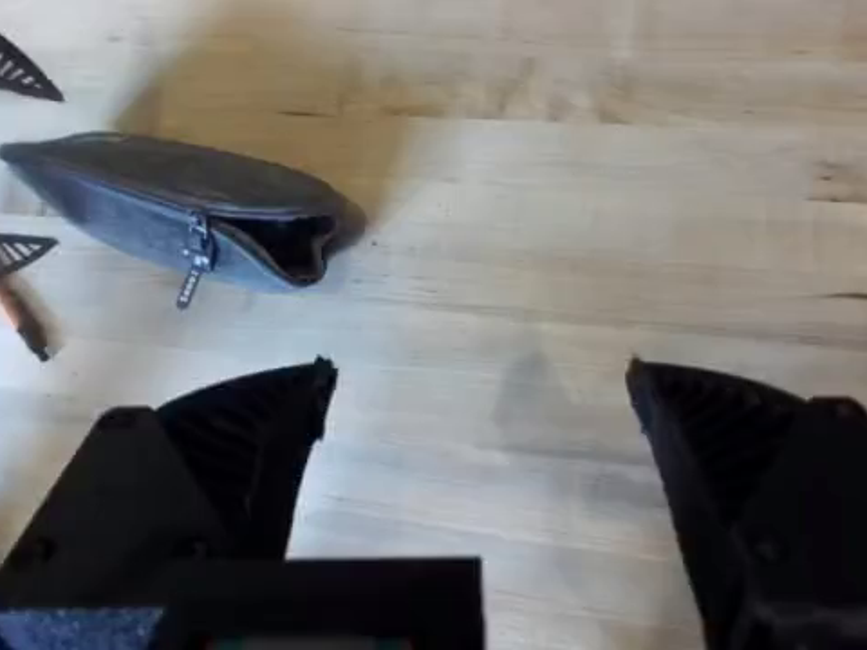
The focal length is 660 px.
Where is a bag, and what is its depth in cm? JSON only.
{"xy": [215, 213], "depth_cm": 40.7}
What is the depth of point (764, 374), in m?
0.418
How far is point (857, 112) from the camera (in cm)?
41.8
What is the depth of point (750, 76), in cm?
43.2
